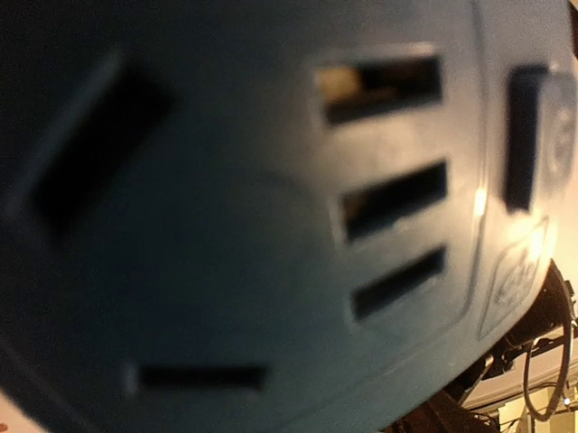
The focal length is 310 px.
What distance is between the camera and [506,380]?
0.589 m

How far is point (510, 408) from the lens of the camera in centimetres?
56.6

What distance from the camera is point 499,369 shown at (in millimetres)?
213

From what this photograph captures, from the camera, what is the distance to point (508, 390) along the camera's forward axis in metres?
0.577
